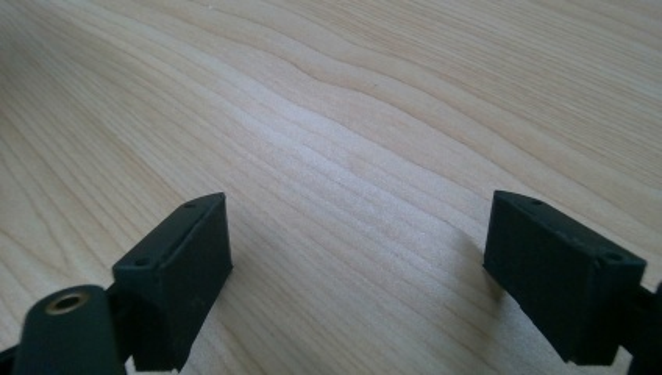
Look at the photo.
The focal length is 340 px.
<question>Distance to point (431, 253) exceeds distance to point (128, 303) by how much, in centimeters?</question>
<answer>5.0 cm</answer>
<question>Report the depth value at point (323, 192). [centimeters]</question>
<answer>12.1 cm</answer>
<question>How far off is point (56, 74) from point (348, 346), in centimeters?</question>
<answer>16.6 cm</answer>
